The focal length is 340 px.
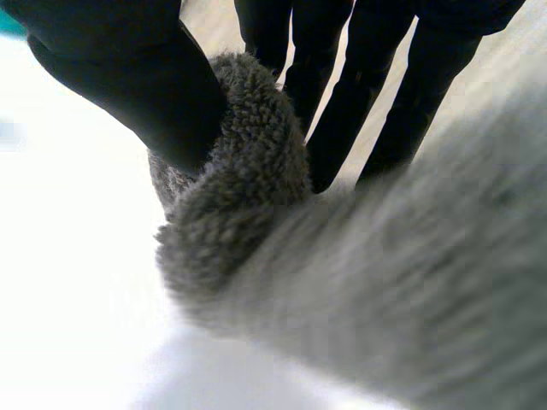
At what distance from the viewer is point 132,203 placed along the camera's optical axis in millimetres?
367

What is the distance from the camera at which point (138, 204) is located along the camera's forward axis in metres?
0.369

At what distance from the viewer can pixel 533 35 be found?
0.474m

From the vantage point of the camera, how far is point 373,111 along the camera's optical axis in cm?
59.9

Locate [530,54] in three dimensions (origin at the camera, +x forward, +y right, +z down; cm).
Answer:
(47.6, 37.0, -21.1)

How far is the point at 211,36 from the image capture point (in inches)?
31.65

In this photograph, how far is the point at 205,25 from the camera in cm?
81.4

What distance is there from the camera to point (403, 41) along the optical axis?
57.6 cm

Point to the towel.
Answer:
(256, 171)

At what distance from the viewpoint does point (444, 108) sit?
537mm

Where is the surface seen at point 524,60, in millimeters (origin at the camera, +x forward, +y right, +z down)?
(480, 365, -204)
